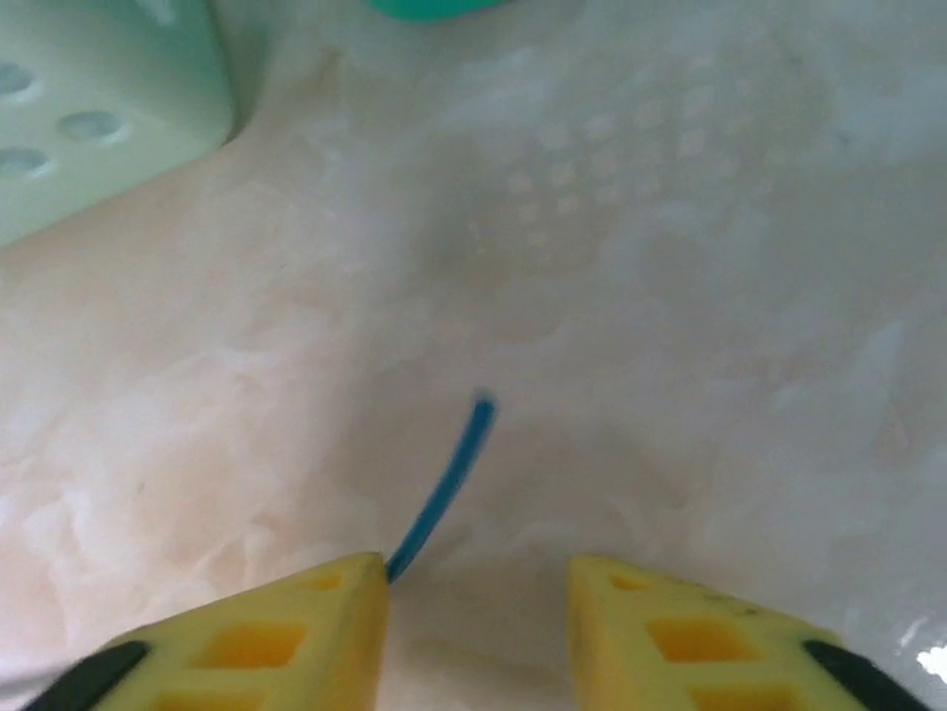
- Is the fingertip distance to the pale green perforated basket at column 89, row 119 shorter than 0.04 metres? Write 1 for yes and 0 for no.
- 0
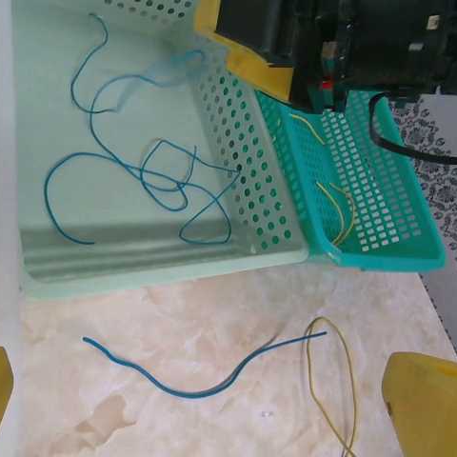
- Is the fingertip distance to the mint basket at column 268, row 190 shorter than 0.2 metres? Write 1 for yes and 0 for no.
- 0
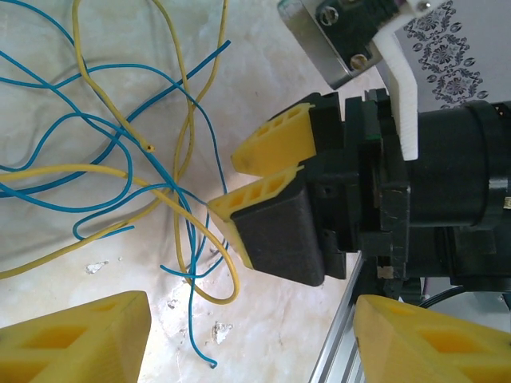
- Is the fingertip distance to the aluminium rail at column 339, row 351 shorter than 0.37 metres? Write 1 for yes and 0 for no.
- 1
